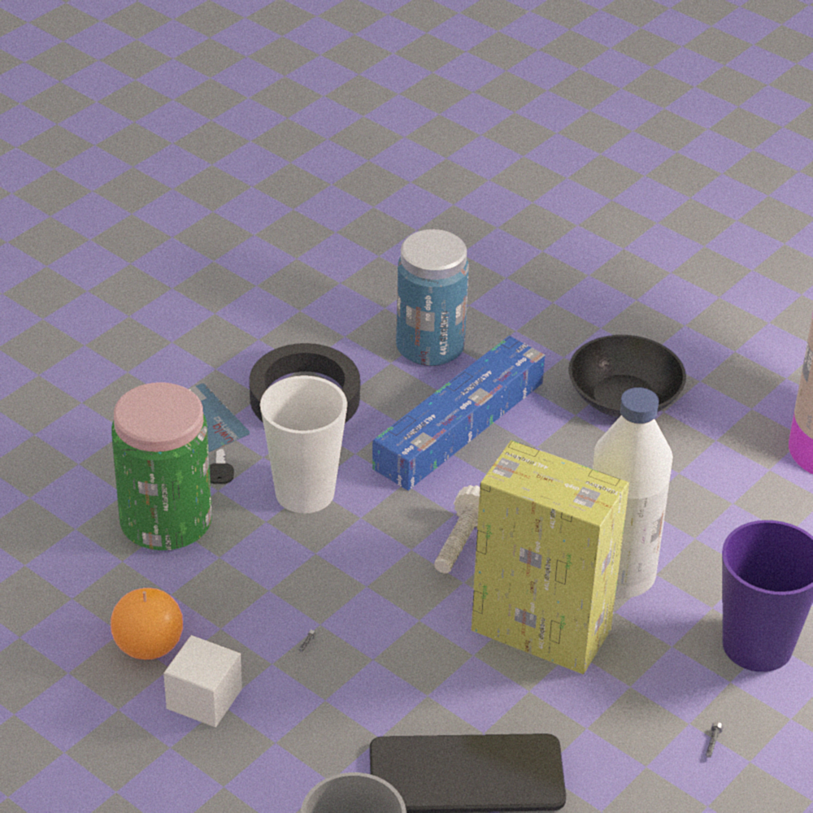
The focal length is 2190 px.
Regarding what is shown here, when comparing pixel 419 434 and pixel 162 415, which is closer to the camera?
pixel 162 415

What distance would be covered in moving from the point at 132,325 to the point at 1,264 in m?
0.17

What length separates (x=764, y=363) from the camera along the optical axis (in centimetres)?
212.9

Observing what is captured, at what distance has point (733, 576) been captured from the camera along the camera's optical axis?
1.76 meters

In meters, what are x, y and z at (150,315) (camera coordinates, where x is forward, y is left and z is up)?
(2.165, 0.252, 0.090)

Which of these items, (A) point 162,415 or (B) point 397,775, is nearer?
(B) point 397,775

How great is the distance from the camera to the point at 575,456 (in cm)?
202.5

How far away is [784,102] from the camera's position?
2.47m

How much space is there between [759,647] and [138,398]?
56.2 cm

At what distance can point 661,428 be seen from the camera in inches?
80.93

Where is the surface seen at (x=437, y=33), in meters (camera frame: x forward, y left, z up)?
(2.561, -0.037, 0.435)

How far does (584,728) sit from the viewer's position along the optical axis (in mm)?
1783

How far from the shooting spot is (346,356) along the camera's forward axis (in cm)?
208.7

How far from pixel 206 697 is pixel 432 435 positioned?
1.186ft

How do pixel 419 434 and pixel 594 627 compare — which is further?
pixel 419 434

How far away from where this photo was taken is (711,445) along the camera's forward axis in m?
2.04

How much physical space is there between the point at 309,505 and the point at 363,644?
6.45 inches
